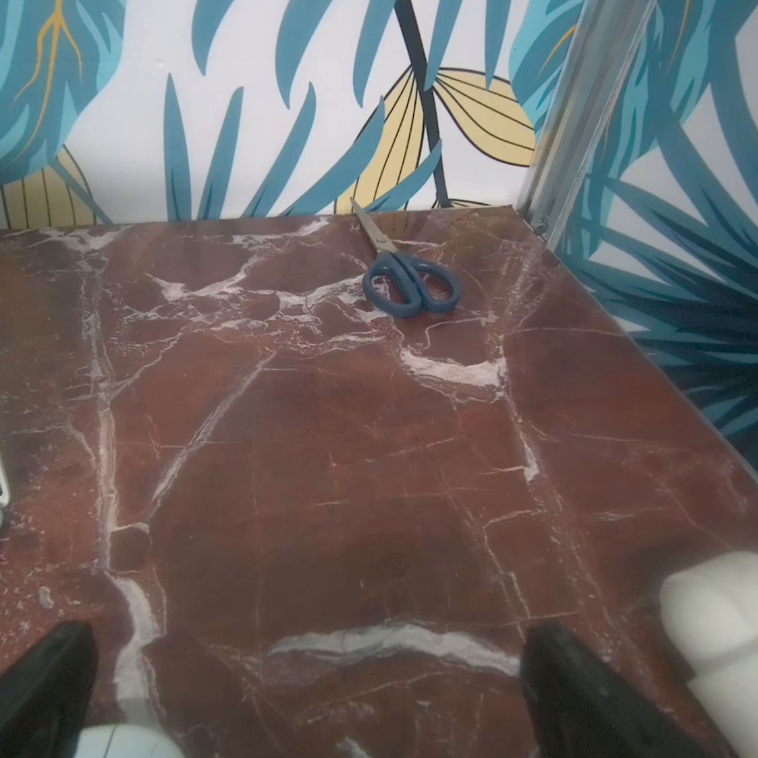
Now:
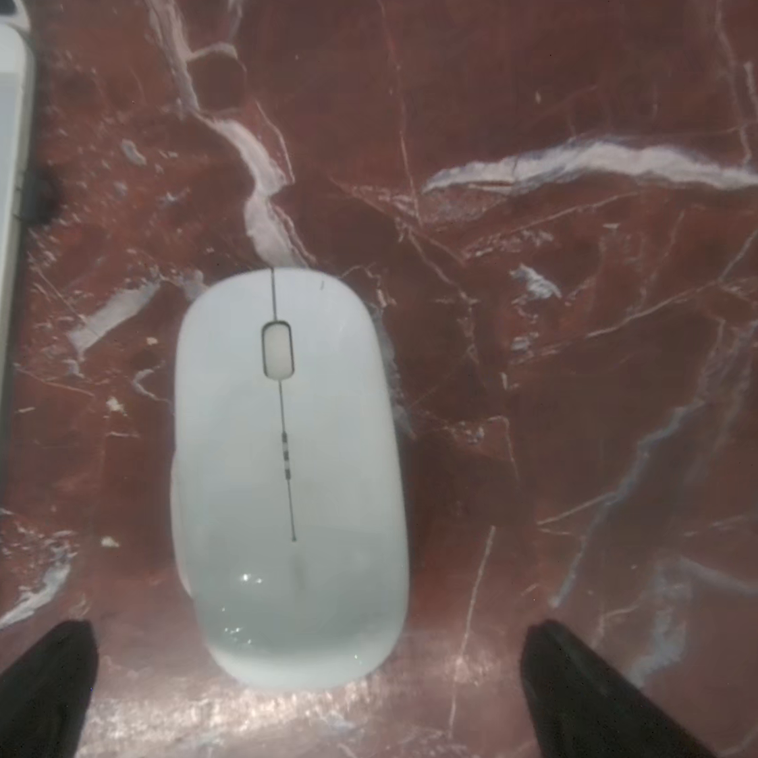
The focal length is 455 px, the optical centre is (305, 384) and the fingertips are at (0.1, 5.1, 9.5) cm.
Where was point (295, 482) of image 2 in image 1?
out of view
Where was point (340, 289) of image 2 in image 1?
[170, 753]
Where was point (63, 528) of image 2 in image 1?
out of view
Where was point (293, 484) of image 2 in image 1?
out of view
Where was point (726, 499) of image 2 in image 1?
out of view
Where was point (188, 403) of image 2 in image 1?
out of view
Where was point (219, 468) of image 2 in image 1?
out of view
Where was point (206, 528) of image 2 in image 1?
out of view
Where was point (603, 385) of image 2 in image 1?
out of view
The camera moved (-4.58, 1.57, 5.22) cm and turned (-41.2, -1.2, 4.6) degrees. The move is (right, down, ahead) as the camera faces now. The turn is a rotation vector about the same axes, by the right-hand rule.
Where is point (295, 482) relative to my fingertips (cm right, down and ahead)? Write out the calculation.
Same point in image 1: out of view, so can't triangulate
Estimated depth ~ 12.1 cm
Right of the camera ~ -0.3 cm
Down from the camera ~ 2.4 cm
Offset = (right, down, depth) - fingertips = (-0.3, 2.4, 12.1) - (0.1, 5.1, 9.5) = (-0.4, -2.7, 2.6) cm
Is that point where the fingertips would close? no
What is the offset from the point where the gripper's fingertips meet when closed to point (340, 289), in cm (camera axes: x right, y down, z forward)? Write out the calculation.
Same point in image 1: (170, 753)
Lens distortion: small
Corrected for the turn = (170, 753) rotated by (41.2, 1.2, -4.6) degrees = (221, 373)
Disparity in x = 221 - 340 = -119 px
Pixels from centre = 221 - 305 = -84 px
Depth = (focal length * move right - pixels from centre * move ahead) / disparity = (455 * (-4.58) - (-84) * 5.22) / (-119) = (-2083.9 - (-438.48)) / (-119) = -1645.42 / (-119) = 13.8 cm
Right of the camera ~ 1.1 cm
Down from the camera ~ -2.7 cm
Offset = (right, down, depth) - fingertips = (1.1, -2.7, 13.8) - (0.1, 5.1, 9.5) = (1.0, -7.8, 4.3) cm
Is that point where the fingertips would close? no
